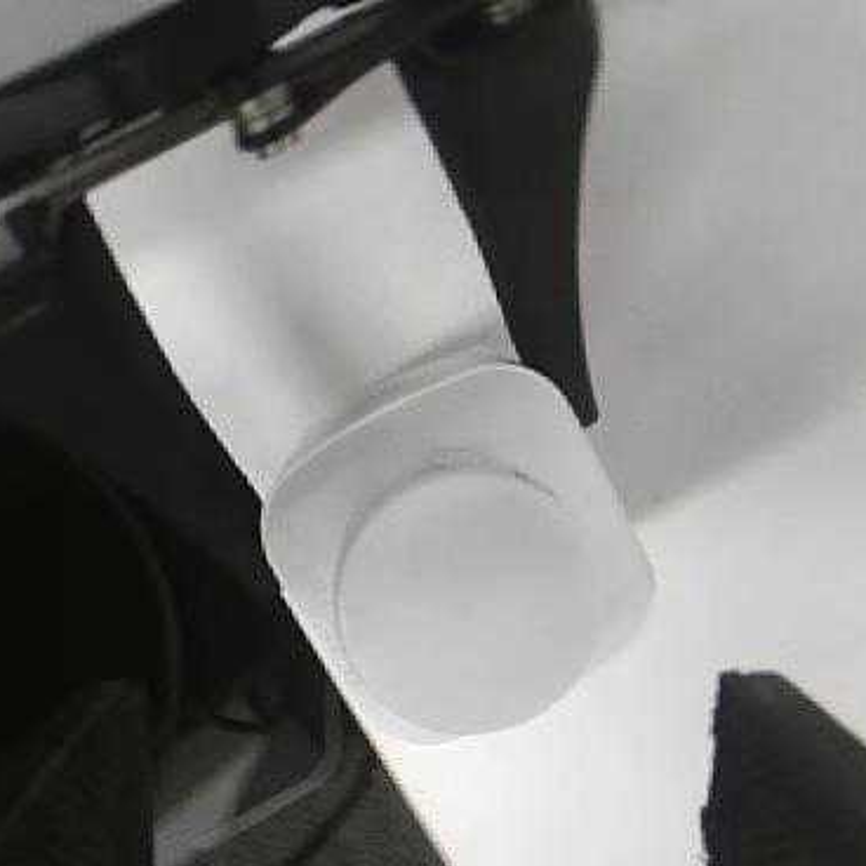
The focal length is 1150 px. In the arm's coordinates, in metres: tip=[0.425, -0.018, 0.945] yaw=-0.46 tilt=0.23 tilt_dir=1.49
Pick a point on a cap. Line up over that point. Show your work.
Cap: pixel (464, 587)
Spot straight below the gripper: (457, 626)
Error right in the image ~ 0.001 m
Error up in the image ~ 0.006 m
Image right, in the arm's axes = (cos(yaw), sin(yaw)) = (cos(-0.46), sin(-0.46)) = (0.896, -0.444)
Image up, in the arm's axes = (-sin(yaw), cos(yaw)) = (0.444, 0.896)
Move = error right * image right + error up * image up = 0.001 * (0.896, -0.444) + 0.006 * (0.444, 0.896) = (0.004, 0.005) m
New position = tip + move = (0.425, -0.018) + (0.004, 0.005) = (0.429, -0.013) m
Length of the move = sqrt(0.004**2 + 0.005**2) = 0.006 m
Lined up before moving (within 0.02 m)? 0.006 < 0.02, so yes
